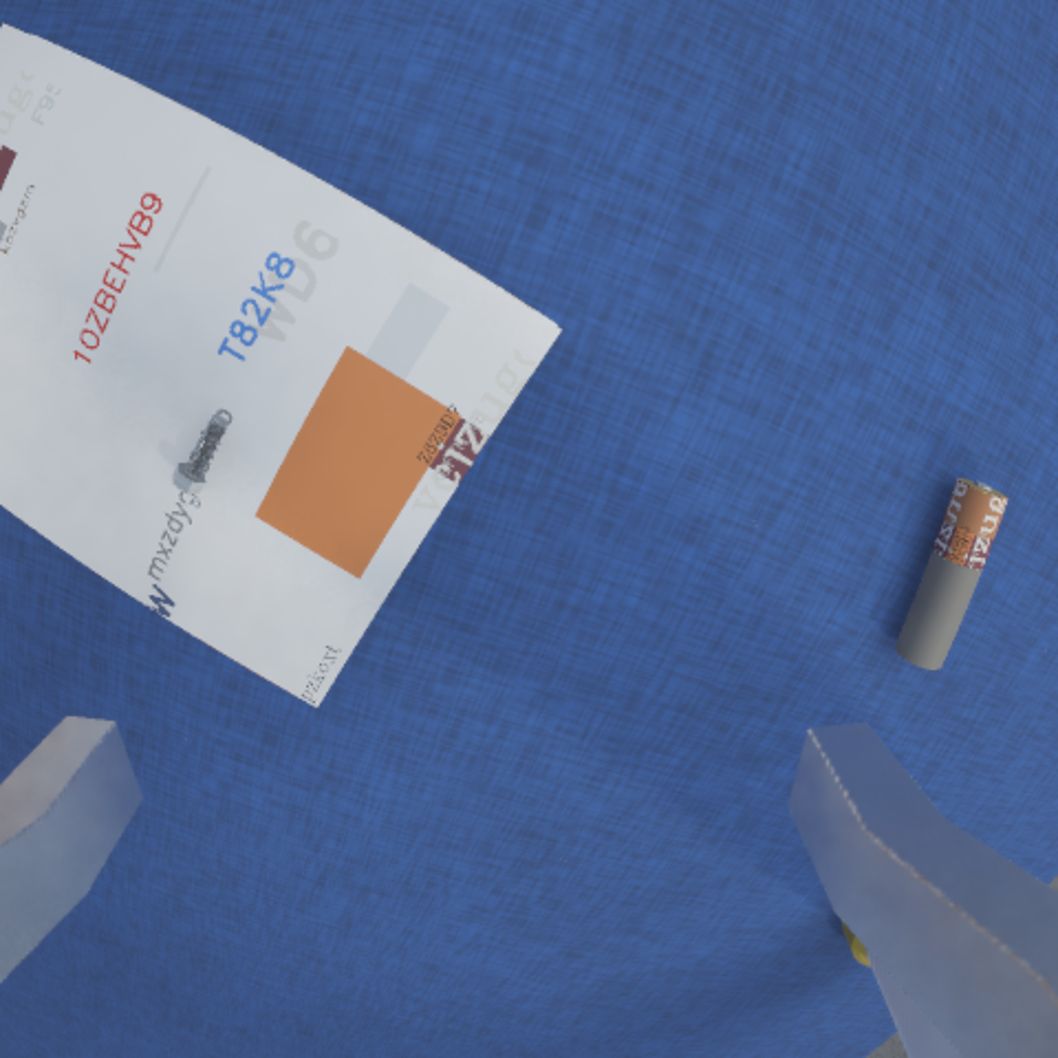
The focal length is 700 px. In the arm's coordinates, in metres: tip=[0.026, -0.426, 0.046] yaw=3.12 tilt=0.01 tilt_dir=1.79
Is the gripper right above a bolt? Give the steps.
Bolt: at (199, 457)
Going straight down, the gripper lands at: (486, 486)
Offset right in the image ≈ -0.085 m
Offset up in the image ≈ 0.018 m
Image right, in the arm's axes = (cos(yaw), sin(yaw)) = (cos(3.12), sin(3.12)) = (-1.000, 0.022)
Image up, in the arm's axes = (-sin(yaw), cos(yaw)) = (-0.022, -1.000)
Move = offset right × image right + offset up × image up = -0.085 × (-1.000, 0.022) + 0.018 × (-0.022, -1.000) = (0.085, -0.020) m
Goal = tip + move = (0.026, -0.426) + (0.085, -0.020) = (0.111, -0.446) m
Length of the move = √(0.085² + (-0.020)²) = 0.087 m
Lined up (within 0.02 m)? 0.087 ≥ 0.02, so no
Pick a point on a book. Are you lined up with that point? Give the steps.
Book: at (173, 316)
Going straight down, the gripper lands at: (486, 486)
Offset right in the image ≈ -0.093 m
Offset up in the image ≈ 0.060 m
Image right, in the arm's axes = (cos(yaw), sin(yaw)) = (cos(3.12), sin(3.12)) = (-1.000, 0.022)
Image up, in the arm's axes = (-sin(yaw), cos(yaw)) = (-0.022, -1.000)
Move = offset right × image right + offset up × image up = -0.093 × (-1.000, 0.022) + 0.060 × (-0.022, -1.000) = (0.092, -0.062) m
Goal = tip + move = (0.026, -0.426) + (0.092, -0.062) = (0.118, -0.488) m
Length of the move = √(0.092² + (-0.062)²) = 0.111 m
Lined up (within 0.02 m)? 0.111 ≥ 0.02, so no
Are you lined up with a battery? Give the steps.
Battery: at (951, 574)
Going straight down, the gripper lands at: (486, 486)
Offset right in the image ≈ 0.165 m
Offset up in the image ≈ -0.026 m
Image right, in the arm's axes = (cos(yaw), sin(yaw)) = (cos(3.12), sin(3.12)) = (-1.000, 0.022)
Image up, in the arm's axes = (-sin(yaw), cos(yaw)) = (-0.022, -1.000)
Move = offset right × image right + offset up × image up = 0.165 × (-1.000, 0.022) + (-0.026) × (-0.022, -1.000) = (-0.164, 0.030) m
Goal = tip + move = (0.026, -0.426) + (-0.164, 0.030) = (-0.138, -0.396) m
Length of the move = √((-0.164)² + 0.030²) = 0.167 m
Lined up (within 0.02 m)? 0.167 ≥ 0.02, so no
